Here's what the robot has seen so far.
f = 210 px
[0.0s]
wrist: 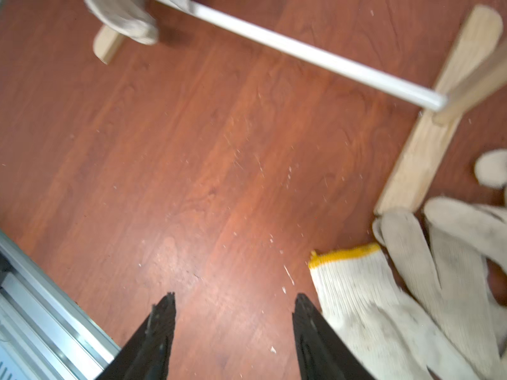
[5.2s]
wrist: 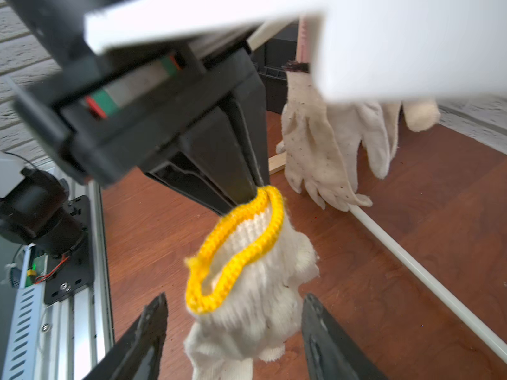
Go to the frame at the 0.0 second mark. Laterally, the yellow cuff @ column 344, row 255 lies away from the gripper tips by 10.6 cm to the right.
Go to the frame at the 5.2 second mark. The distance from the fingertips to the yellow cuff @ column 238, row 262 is 2.2 cm.
